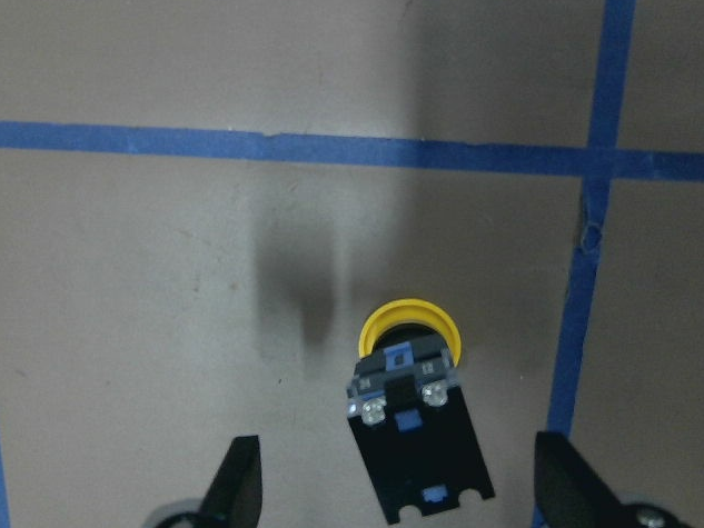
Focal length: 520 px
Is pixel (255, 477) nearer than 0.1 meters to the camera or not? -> Nope
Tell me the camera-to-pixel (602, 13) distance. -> 0.172 meters
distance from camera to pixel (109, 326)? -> 0.209 meters
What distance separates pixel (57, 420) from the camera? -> 0.220 meters
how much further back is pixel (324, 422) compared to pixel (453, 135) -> 0.030 meters
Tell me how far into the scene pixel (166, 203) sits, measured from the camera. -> 0.196 meters
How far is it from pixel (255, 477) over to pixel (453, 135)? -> 0.129 meters
